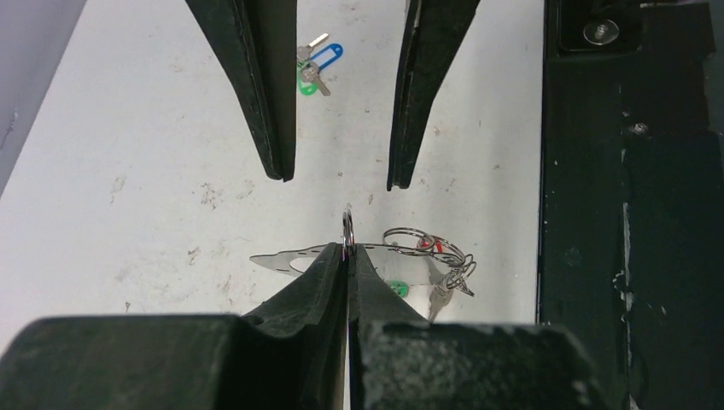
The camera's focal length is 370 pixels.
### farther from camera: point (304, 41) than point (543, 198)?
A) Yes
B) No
A) Yes

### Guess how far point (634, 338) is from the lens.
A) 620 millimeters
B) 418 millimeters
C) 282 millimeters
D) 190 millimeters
C) 282 millimeters

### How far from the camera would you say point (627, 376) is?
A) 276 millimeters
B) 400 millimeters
A) 276 millimeters

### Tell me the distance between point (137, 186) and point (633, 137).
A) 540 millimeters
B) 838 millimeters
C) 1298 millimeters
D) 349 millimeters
A) 540 millimeters

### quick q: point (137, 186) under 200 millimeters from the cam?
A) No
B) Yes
A) No

